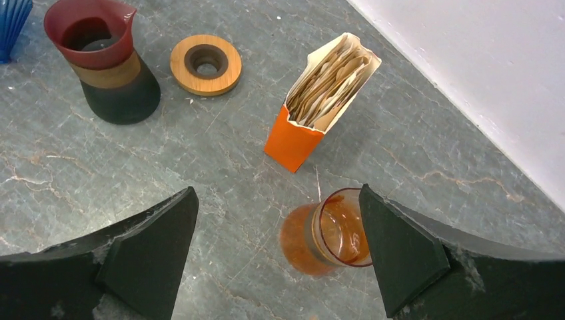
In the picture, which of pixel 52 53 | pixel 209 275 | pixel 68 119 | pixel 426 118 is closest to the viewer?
pixel 209 275

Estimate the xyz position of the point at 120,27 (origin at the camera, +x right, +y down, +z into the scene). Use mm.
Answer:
(-176, -146, 313)

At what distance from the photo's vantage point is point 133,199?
35.0 centimetres

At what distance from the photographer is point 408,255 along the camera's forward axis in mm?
93

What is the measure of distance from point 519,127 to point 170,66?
0.579 m

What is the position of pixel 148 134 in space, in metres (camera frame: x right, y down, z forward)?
(-0.176, -0.035, 0.382)

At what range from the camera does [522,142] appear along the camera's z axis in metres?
0.492

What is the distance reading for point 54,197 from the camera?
33.3 cm

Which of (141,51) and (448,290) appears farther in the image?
(141,51)

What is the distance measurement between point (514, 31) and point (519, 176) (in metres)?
0.239

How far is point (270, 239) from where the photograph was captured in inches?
14.49

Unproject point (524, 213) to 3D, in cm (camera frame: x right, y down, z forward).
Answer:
(40.0, 8.6, 46.9)

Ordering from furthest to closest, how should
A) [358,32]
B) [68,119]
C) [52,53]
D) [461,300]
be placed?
[358,32], [52,53], [68,119], [461,300]

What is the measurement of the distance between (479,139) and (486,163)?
0.046 metres

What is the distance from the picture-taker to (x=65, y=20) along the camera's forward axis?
11.31 inches

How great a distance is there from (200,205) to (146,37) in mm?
271

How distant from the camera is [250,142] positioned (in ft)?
1.341

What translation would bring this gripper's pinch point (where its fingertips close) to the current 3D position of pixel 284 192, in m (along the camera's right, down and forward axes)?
(0.007, 0.026, 0.244)

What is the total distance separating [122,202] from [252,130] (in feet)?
0.623

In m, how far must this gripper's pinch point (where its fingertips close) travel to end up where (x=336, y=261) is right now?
0.139

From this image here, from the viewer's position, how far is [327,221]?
38.6cm

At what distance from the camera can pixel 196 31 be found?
0.456 m

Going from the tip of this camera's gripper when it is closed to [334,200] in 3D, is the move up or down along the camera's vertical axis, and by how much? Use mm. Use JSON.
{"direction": "down", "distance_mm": 25}

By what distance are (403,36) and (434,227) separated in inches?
21.67

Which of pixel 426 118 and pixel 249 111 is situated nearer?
pixel 249 111

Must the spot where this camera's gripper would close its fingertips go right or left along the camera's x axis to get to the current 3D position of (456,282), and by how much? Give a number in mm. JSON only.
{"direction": "right", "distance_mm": 43}

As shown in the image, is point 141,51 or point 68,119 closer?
point 68,119
